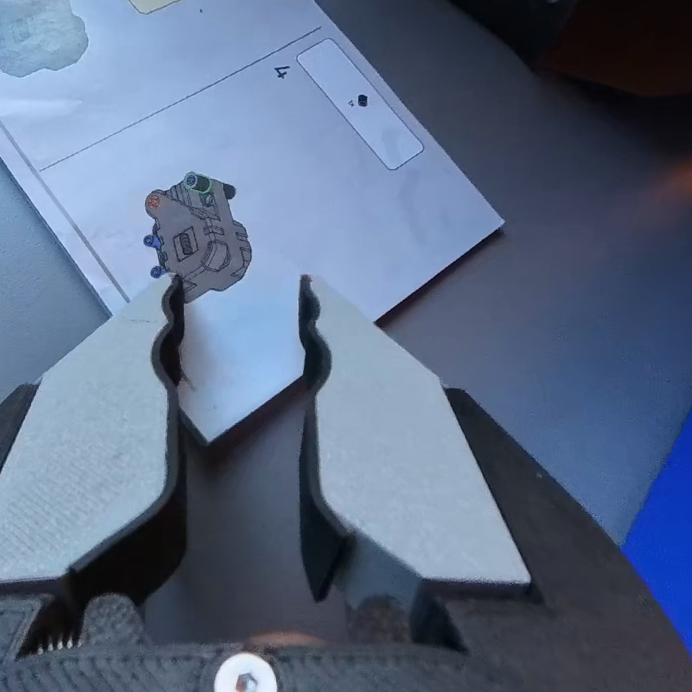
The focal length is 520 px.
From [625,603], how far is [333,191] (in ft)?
0.452

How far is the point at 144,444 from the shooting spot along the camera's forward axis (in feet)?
0.254

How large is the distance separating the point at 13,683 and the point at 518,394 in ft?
0.521

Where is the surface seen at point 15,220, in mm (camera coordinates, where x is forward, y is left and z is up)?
(136, 98, 38)

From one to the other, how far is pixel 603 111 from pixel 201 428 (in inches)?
7.80

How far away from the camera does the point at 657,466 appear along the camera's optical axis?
19.0cm

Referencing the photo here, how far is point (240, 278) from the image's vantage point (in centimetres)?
15.5

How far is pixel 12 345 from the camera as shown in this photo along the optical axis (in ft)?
0.422

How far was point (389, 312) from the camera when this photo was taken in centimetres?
17.2

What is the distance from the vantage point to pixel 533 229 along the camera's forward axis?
0.650ft

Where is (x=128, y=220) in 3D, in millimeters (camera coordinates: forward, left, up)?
(147, 67, 39)

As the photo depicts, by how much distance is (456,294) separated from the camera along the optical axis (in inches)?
7.12

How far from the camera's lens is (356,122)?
0.604 ft

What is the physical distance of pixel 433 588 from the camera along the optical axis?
0.067 metres

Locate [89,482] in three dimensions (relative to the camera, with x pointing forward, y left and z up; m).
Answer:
(0.070, 0.037, -0.020)
